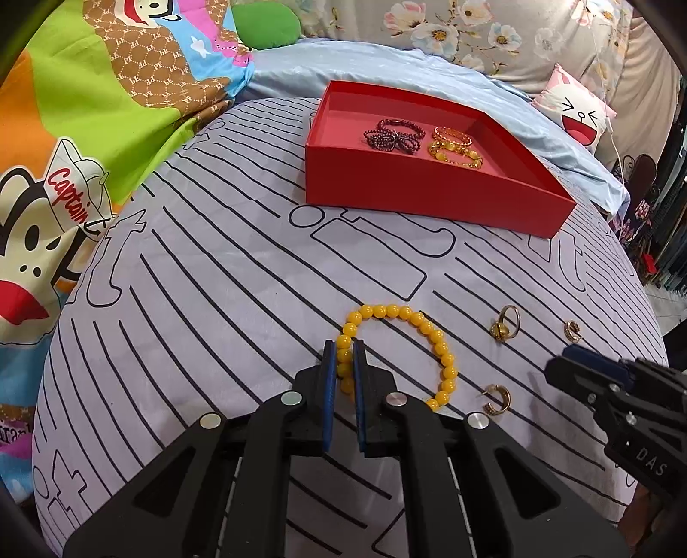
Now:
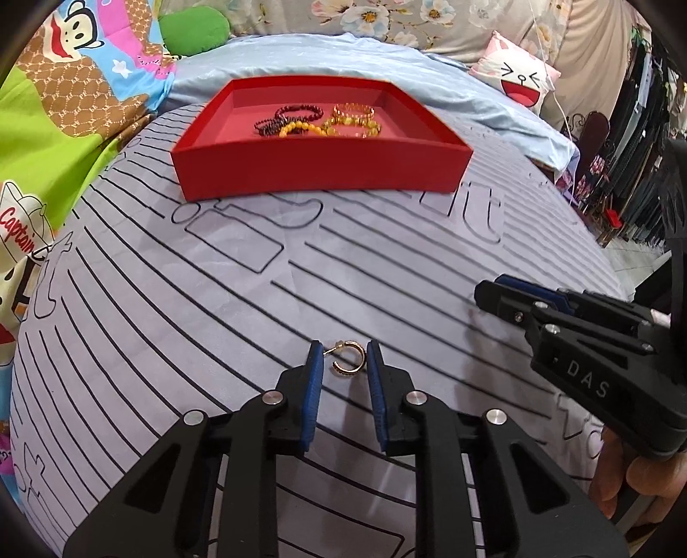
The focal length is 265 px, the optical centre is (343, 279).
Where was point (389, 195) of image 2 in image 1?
[504, 234]
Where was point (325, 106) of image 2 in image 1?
[425, 126]
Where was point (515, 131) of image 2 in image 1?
[577, 173]
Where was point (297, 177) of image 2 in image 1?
[432, 203]
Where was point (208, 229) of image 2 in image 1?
[341, 241]
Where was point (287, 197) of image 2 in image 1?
[418, 221]
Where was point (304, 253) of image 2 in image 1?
[445, 284]
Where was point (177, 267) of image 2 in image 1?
[306, 279]
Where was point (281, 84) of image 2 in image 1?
[382, 95]
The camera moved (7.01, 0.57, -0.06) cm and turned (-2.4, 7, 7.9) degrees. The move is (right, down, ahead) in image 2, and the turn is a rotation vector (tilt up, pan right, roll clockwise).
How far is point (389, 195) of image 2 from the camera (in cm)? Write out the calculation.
Match in image 1: (504, 234)
Lens distortion: too large to triangulate
Depth by eye ≈ 21.2 cm
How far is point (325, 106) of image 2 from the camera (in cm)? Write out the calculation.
Match in image 1: (425, 126)
Lens distortion: too large to triangulate
Depth by eye ≈ 32.5 cm
